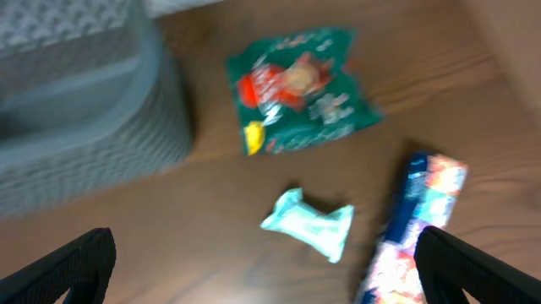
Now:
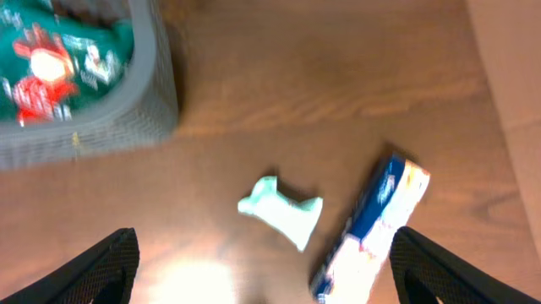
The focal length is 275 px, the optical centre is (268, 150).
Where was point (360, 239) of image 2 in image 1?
[398, 244]
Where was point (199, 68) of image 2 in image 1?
[208, 94]
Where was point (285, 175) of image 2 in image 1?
[307, 186]
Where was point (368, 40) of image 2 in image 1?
[370, 43]
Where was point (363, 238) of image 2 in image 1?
[401, 243]
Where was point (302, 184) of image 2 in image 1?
[328, 194]
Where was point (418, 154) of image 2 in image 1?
[446, 146]
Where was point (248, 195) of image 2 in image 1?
[273, 210]
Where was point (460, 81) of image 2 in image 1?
[474, 68]
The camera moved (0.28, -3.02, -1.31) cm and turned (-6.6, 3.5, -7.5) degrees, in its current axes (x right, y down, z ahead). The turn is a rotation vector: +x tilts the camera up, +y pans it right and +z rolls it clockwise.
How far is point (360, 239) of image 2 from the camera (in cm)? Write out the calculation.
In image 1: (398, 244)
Lens distortion: small
With the camera's turn undone = (398, 244) rotated by (6.6, -3.5, 7.5) degrees = (364, 222)
Parallax in y = 222 − 239 = -17 px
Pixels from centre = 222 − 150 = 72 px
Depth = (focal length × move down − pixels from centre × move ahead) ÷ parallax = (275 × (-3.02) − 72 × (-1.31)) ÷ (-17) = (-830.5 − (-94.32)) ÷ (-17) = -736.18 ÷ (-17) = 43.3 cm
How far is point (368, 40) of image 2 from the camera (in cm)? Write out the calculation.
In image 1: (370, 43)
Lens distortion: small
With the camera's turn undone = (370, 43) rotated by (6.6, -3.5, 7.5) degrees = (371, 22)
Parallax in y = 22 − 40 = -18 px
Pixels from centre = 22 − 150 = -128 px
Depth = (focal length × move down − pixels from centre × move ahead) ÷ parallax = (275 × (-3.02) − (-128) × (-1.31)) ÷ (-18) = (-830.5 − 167.68) ÷ (-18) = -998.18 ÷ (-18) = 55.5 cm
